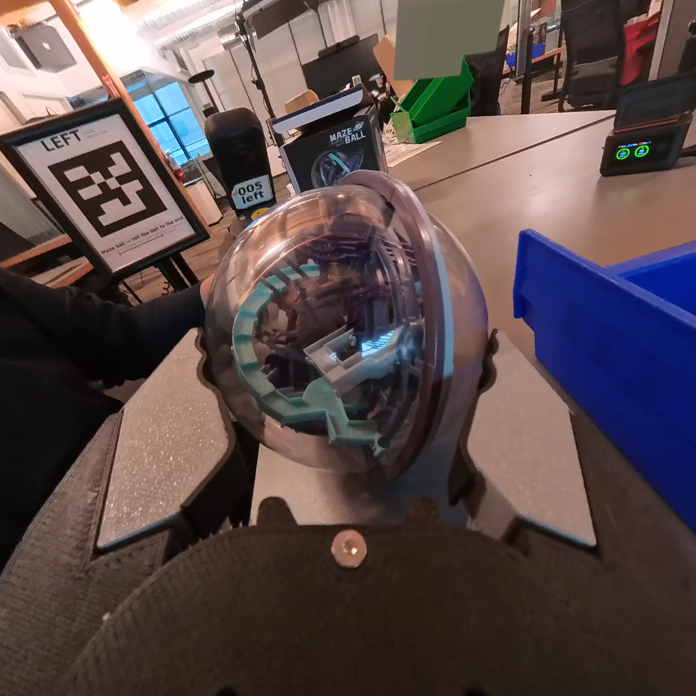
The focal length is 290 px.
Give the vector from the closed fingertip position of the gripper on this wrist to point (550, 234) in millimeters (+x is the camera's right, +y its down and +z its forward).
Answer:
(239, -120, 190)

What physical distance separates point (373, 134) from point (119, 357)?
1.793 feet

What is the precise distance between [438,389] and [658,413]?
97mm

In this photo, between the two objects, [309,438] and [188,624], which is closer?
[188,624]

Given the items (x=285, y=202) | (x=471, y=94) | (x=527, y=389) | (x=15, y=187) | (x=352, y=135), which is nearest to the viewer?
(x=527, y=389)

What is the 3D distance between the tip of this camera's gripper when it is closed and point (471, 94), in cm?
230.8

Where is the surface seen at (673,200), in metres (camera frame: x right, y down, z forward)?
(0.355, -0.161, 0.318)

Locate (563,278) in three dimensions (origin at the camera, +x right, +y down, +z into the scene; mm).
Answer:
(107, -35, 145)

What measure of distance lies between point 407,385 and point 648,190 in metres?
0.462

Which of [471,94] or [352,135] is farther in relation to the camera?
[471,94]

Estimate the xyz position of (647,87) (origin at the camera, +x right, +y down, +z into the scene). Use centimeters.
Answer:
(38.1, -33.1, 37.2)

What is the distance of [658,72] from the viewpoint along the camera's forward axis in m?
0.622

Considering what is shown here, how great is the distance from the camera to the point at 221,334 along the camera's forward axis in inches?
5.06

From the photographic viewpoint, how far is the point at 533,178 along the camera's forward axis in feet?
1.598

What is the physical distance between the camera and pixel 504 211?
427 millimetres

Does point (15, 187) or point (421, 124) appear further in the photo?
point (15, 187)

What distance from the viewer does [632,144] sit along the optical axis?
375 millimetres

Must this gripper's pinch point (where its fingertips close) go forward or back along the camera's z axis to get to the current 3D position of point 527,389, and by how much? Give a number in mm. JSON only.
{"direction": "back", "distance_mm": 62}

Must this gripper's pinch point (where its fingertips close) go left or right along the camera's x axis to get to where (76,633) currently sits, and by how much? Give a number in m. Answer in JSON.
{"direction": "left", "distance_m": 0.040}

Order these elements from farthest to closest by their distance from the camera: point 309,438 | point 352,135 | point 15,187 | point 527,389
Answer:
point 15,187 > point 352,135 > point 309,438 > point 527,389

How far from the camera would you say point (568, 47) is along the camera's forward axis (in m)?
2.066

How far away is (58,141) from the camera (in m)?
0.590

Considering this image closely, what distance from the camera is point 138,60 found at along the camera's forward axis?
4525 mm

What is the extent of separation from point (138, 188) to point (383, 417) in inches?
32.27

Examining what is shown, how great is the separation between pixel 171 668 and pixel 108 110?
3.016ft

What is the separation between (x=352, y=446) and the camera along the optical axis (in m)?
0.113

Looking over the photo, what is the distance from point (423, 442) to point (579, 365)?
0.120 meters
